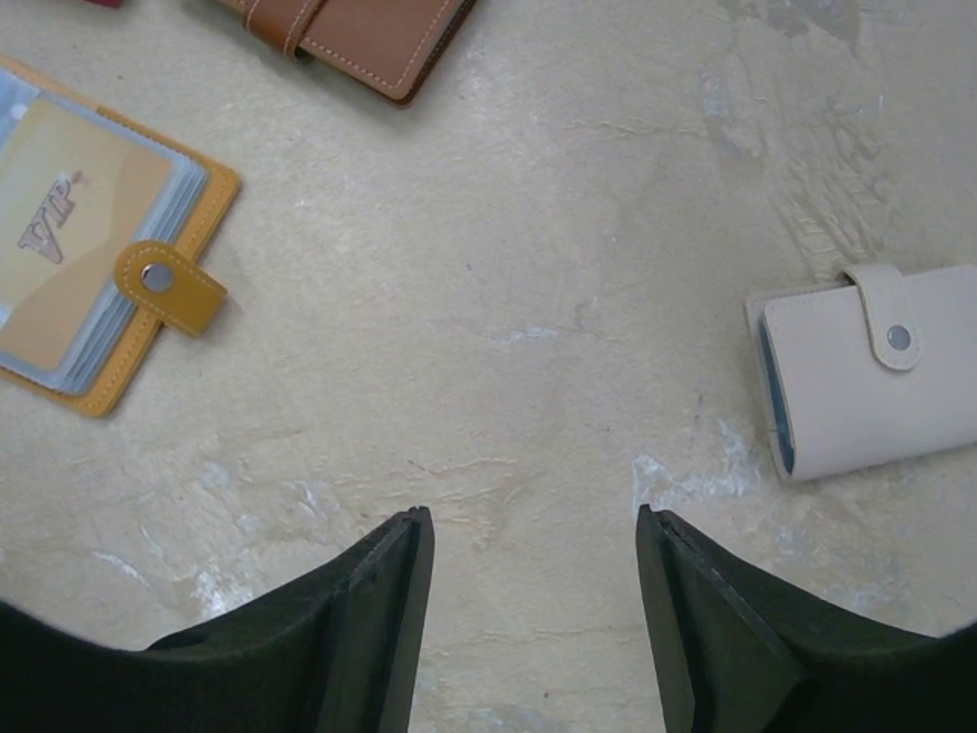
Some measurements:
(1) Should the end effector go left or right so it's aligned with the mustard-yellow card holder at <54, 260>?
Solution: Left.
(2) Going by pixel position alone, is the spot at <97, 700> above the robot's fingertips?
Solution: No.
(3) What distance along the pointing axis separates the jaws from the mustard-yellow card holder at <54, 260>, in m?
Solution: 0.114 m.
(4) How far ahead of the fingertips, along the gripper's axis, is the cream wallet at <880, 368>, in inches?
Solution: 4.4 in.
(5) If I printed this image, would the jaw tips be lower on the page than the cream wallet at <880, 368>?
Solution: Yes.
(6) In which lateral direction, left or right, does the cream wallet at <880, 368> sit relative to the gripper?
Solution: Right.
